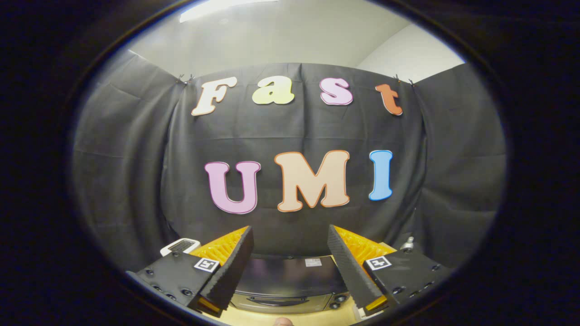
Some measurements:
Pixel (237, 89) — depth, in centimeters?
Approximately 72.5 centimeters
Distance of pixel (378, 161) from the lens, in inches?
Approximately 27.9 inches
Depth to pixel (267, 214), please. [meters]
Approximately 0.659 meters
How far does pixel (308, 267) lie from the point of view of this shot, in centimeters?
Approximately 38.8 centimeters
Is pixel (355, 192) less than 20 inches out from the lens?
No
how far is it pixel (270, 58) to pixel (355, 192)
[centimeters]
Approximately 129.6 centimeters
